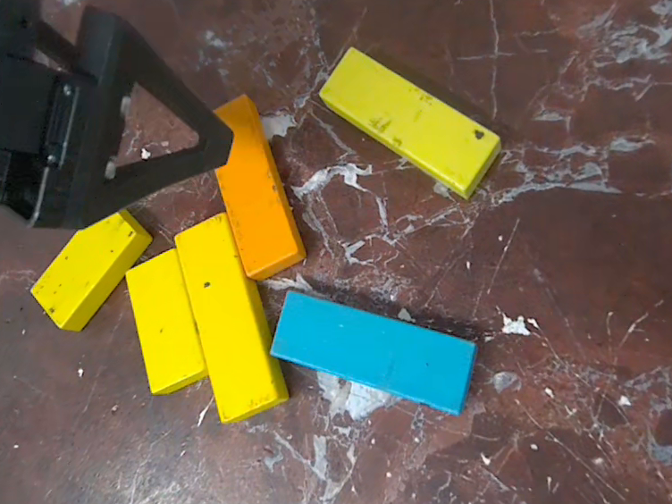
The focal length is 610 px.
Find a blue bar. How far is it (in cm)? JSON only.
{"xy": [373, 350], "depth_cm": 26.7}
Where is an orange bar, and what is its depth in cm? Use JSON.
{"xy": [258, 188], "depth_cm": 30.0}
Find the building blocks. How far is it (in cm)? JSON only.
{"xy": [230, 317], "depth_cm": 28.7}
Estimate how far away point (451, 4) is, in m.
0.313
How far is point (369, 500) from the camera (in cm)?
26.7
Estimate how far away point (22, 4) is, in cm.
18.4
